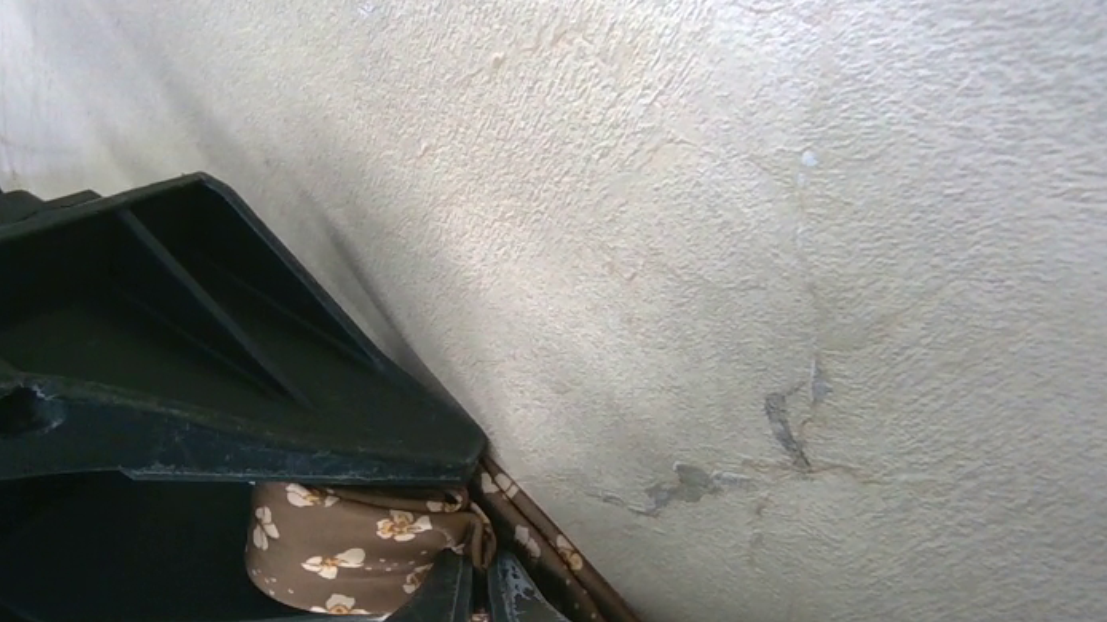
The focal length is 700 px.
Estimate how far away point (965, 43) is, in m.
0.07
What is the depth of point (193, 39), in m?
0.18
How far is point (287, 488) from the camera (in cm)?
13.5
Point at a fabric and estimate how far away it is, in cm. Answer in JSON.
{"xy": [348, 544], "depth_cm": 13.5}
